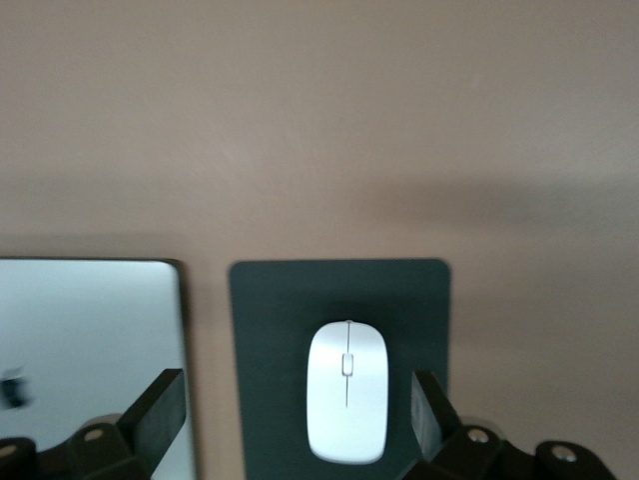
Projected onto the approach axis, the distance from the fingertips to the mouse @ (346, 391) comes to 11 cm.
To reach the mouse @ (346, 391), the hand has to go right.
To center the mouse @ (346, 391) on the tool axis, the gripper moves 3 cm right and 5 cm down.
